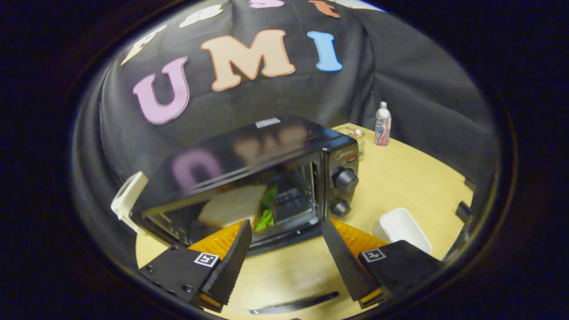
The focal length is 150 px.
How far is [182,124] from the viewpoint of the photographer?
18.78 inches

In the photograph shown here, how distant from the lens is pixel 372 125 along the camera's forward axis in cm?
83.2

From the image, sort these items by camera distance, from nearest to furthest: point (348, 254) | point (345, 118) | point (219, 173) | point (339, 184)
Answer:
point (348, 254) → point (219, 173) → point (339, 184) → point (345, 118)

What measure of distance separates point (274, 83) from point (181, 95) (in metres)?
0.405

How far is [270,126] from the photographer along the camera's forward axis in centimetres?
27.3

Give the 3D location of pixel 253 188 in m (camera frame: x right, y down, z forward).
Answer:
(-0.060, 0.044, 0.240)

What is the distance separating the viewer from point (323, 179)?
181 mm

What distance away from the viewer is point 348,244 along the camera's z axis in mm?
85

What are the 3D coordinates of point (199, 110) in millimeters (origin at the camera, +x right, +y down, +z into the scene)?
(-369, -262, 480)

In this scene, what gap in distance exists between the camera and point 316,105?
648 millimetres

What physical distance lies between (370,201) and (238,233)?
297 mm

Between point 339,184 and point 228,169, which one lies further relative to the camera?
point 339,184

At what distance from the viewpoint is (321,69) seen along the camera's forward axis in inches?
21.37

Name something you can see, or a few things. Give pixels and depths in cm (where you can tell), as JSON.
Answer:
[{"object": "bottle", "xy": [382, 124], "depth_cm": 43.4}, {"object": "white dish", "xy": [402, 229], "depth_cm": 16.6}, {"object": "sandwich", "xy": [235, 205], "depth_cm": 21.2}, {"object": "toaster oven", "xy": [249, 178], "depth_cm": 13.6}, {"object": "small glass jar", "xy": [358, 134]}, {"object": "pale wooden table", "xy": [400, 178], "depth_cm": 32.7}]

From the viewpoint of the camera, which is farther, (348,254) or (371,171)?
(371,171)

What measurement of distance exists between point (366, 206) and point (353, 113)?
672 millimetres

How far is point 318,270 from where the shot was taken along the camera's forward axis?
17.7 cm

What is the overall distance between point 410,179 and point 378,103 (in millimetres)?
731
